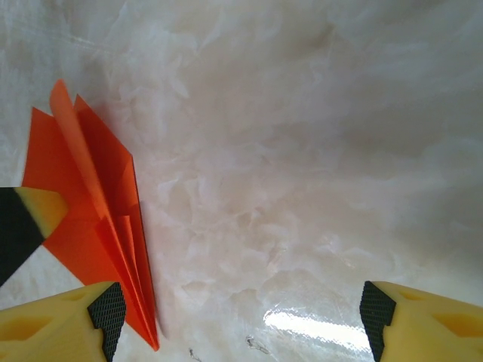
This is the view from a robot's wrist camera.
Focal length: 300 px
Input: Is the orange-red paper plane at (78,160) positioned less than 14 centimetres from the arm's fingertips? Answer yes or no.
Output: no
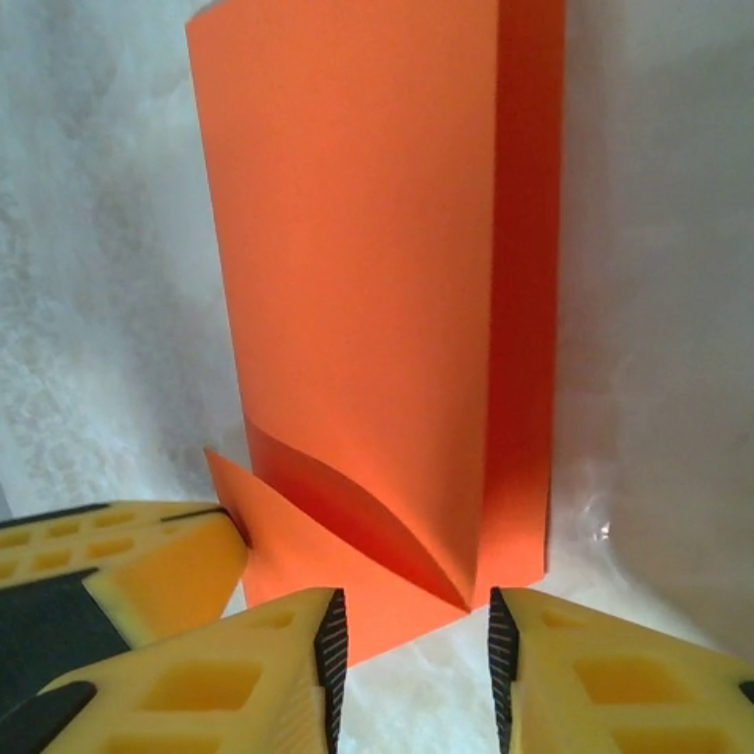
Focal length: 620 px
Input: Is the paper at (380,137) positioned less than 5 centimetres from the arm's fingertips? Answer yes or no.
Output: no
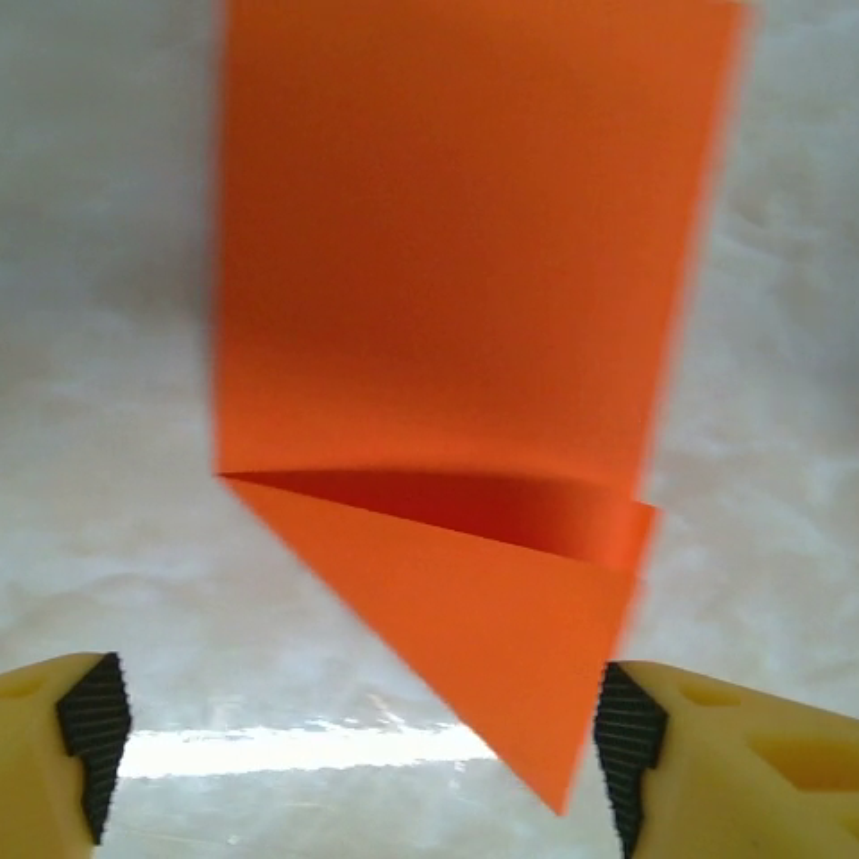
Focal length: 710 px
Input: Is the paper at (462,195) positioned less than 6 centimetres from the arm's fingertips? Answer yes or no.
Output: no
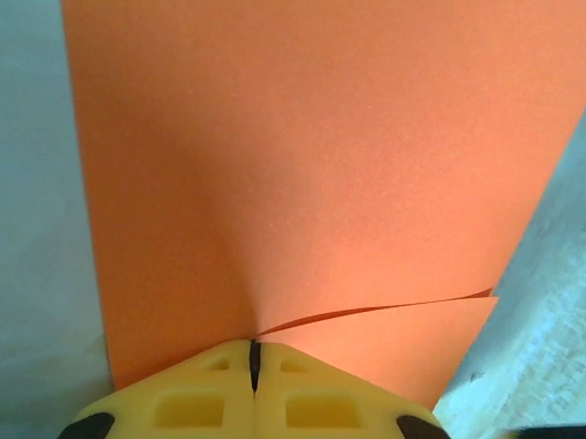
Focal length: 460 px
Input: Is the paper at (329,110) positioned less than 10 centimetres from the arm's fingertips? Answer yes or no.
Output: yes
